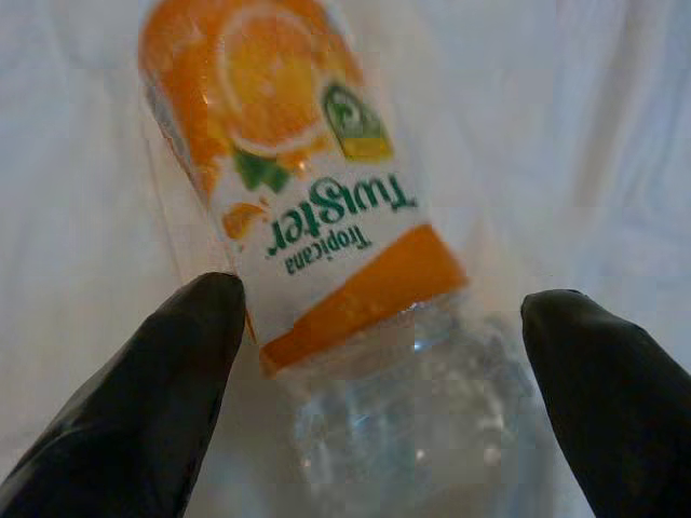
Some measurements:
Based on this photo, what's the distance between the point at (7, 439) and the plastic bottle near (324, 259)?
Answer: 10.5 cm
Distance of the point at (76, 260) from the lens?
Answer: 13.6 cm
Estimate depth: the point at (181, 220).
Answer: 14.0 cm
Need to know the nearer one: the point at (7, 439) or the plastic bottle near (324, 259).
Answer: the plastic bottle near (324, 259)
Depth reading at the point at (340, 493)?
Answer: 10.6 cm
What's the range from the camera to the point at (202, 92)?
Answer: 10.3 cm
